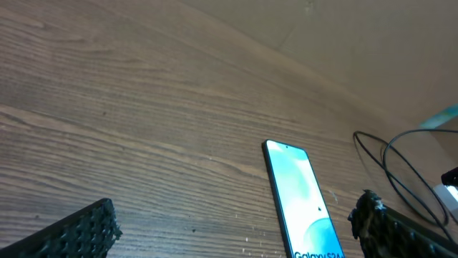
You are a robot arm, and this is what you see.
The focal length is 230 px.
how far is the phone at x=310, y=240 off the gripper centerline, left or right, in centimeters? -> Estimate: 8.7 cm to the right.
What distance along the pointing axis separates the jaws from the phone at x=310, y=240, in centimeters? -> I'd say 9.8 cm.
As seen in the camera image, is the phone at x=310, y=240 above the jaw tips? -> No.
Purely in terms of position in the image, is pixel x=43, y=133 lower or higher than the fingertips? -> Pixel x=43, y=133 is higher in the image.
